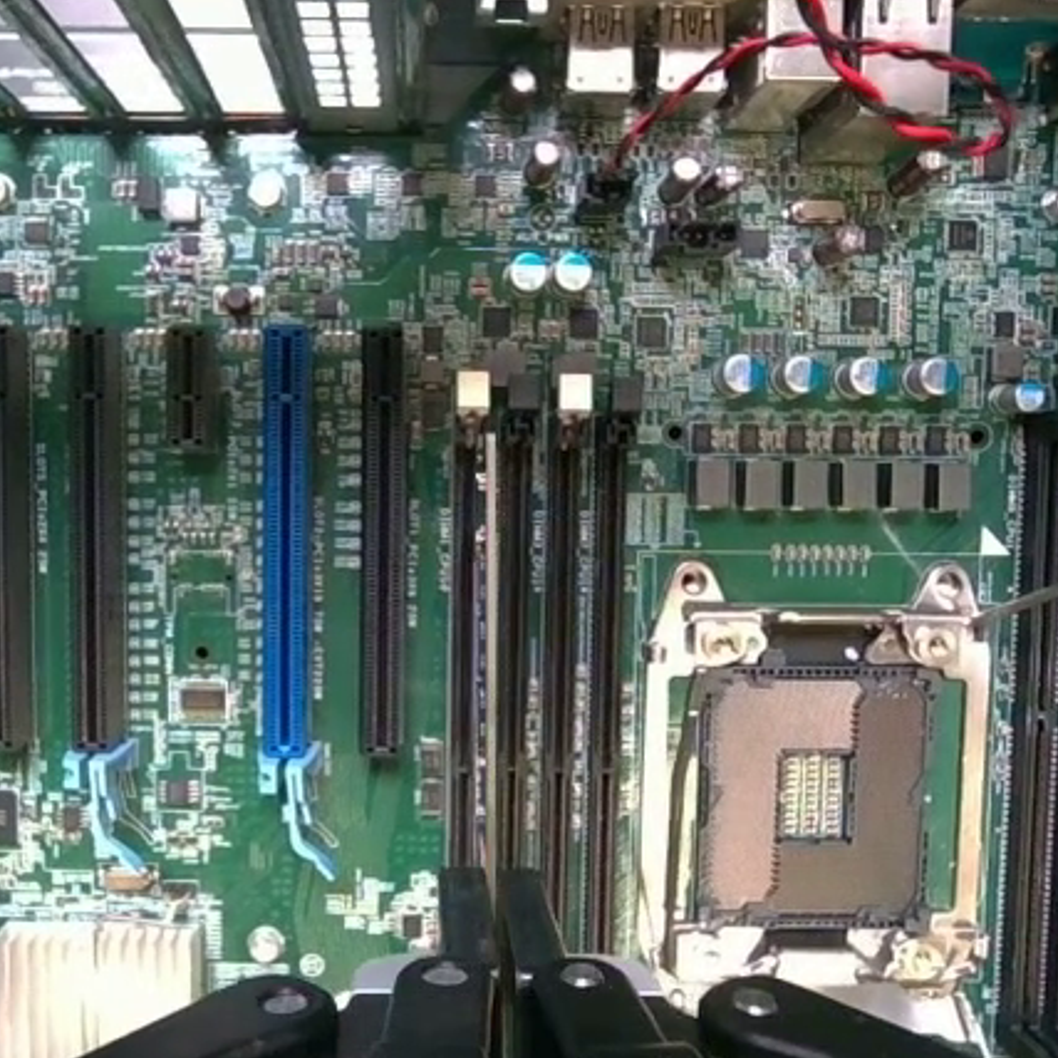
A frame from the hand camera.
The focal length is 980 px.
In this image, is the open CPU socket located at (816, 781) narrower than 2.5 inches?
yes

